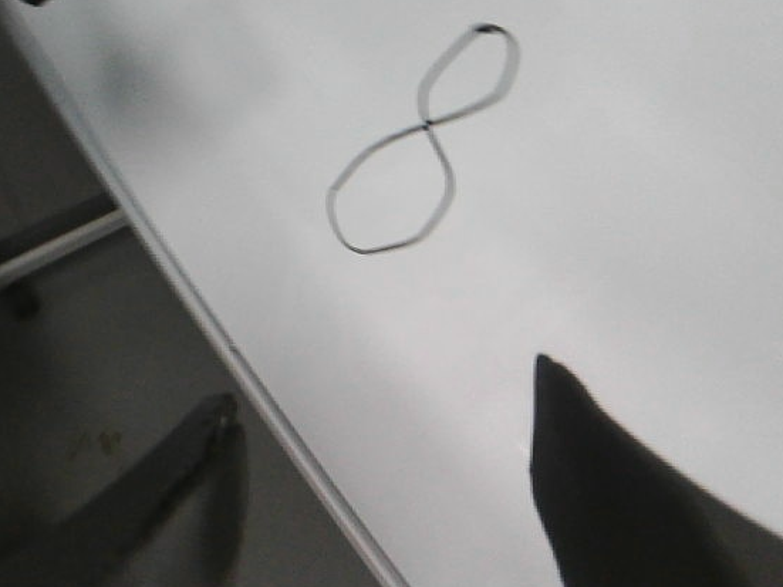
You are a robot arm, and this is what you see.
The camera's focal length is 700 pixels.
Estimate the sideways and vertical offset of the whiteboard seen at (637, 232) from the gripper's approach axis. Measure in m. right: 0.112; down: 0.034
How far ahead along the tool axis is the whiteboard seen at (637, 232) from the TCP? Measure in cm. 20.2
